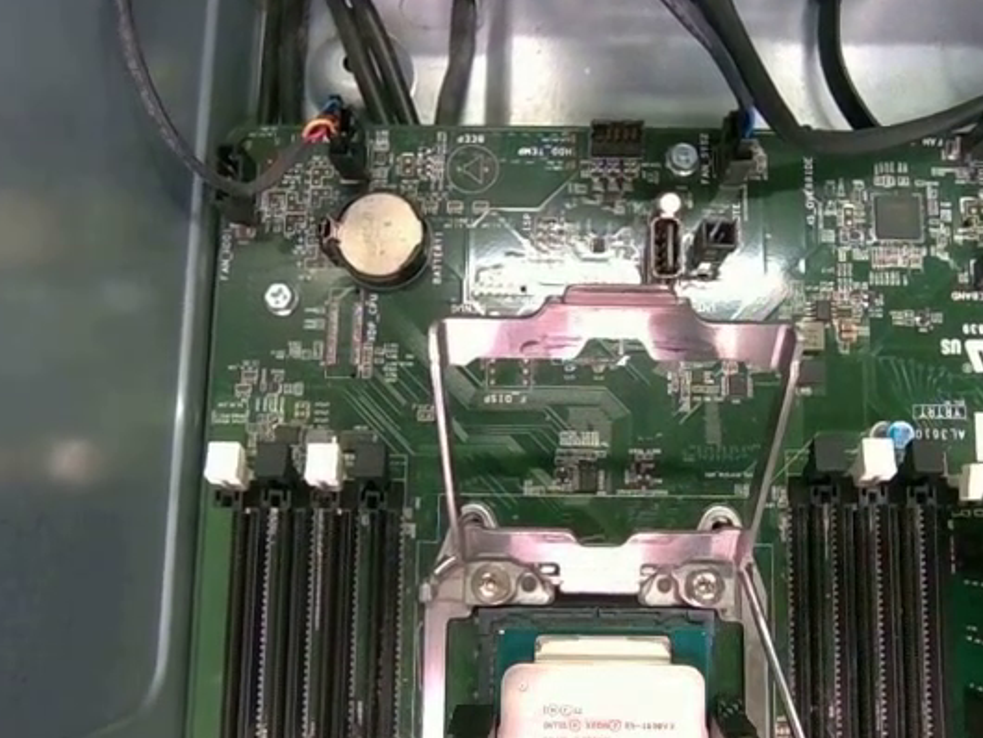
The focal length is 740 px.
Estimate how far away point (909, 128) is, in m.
0.17
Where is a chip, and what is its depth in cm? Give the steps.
Pixel: (894, 210)
Edges: (874, 217), (922, 217)
Size in the image = 922 - 874 = 48 px
Physical size: about 1.2 cm
Distance from the camera = focal length * physical size / size in the image = 740 * 1.2 / 48 = 18.5 cm
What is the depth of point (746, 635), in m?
0.16
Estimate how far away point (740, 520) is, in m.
0.17
